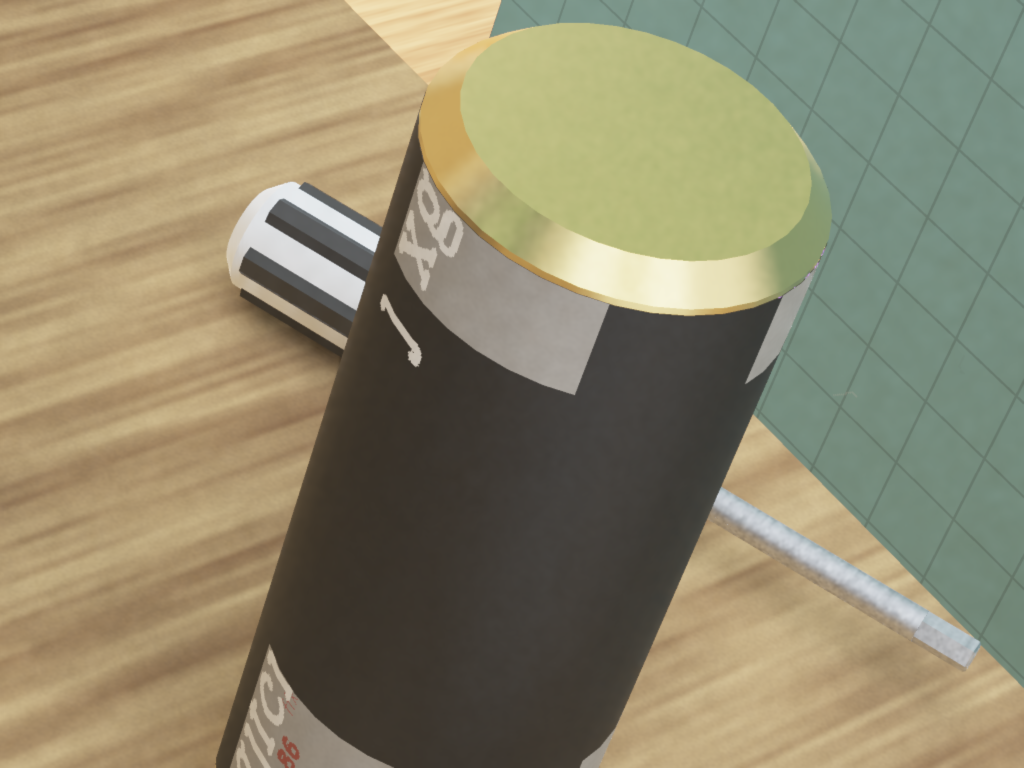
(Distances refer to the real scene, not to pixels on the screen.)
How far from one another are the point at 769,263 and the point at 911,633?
0.505 feet

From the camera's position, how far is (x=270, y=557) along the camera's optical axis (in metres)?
0.515

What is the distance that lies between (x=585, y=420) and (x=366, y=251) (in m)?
0.157

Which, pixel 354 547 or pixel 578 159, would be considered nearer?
pixel 578 159

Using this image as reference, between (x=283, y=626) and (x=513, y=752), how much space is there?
3.6cm

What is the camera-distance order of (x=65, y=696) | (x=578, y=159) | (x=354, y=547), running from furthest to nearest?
(x=65, y=696)
(x=354, y=547)
(x=578, y=159)

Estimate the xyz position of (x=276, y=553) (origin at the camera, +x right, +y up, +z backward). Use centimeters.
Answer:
(-3.8, -2.7, -51.6)

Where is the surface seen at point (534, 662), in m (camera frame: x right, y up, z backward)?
(0.003, -0.036, -0.420)

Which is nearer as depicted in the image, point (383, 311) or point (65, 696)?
point (383, 311)

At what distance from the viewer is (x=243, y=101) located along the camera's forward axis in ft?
1.963

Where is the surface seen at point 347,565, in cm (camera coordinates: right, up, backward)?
(-2.2, -2.4, -42.1)

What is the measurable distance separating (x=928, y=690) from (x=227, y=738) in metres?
0.129

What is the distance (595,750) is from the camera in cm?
44.7

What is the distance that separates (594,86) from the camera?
1.311 ft

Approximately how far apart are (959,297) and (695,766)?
45.4 cm

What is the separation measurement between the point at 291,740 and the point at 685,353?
9.4 centimetres

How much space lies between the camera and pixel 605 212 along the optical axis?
1.252 feet

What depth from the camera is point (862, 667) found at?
532mm

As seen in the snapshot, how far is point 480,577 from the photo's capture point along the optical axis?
0.409 meters

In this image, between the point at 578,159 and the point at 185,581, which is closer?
the point at 578,159

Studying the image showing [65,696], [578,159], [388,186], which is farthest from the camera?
[388,186]

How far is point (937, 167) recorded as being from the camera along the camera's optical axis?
0.933m

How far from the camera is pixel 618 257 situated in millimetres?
377
